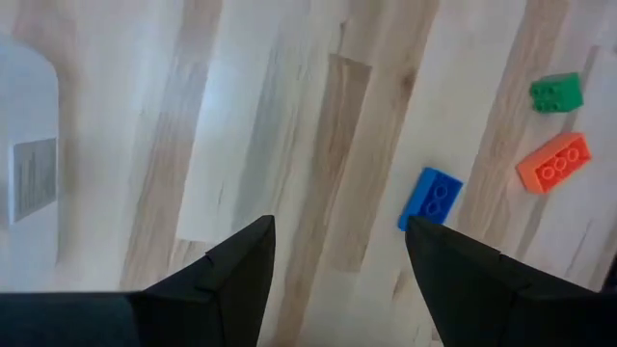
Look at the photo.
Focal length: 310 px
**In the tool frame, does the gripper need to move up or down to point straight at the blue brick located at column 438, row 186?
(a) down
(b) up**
(a) down

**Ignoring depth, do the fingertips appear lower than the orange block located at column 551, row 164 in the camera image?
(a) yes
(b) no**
(a) yes

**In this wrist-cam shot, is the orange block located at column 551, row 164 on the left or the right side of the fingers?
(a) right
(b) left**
(a) right

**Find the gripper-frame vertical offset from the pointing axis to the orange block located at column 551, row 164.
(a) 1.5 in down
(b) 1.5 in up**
(a) 1.5 in down

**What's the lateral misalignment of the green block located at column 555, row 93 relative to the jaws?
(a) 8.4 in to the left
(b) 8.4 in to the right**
(b) 8.4 in to the right

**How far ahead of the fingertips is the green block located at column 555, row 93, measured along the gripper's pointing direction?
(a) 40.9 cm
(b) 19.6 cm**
(b) 19.6 cm

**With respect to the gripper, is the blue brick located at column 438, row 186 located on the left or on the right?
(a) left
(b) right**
(b) right

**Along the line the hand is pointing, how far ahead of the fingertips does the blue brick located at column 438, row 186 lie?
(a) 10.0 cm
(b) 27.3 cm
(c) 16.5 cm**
(c) 16.5 cm

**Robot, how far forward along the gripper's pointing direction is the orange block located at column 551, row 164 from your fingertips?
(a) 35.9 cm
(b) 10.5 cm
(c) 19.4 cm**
(c) 19.4 cm

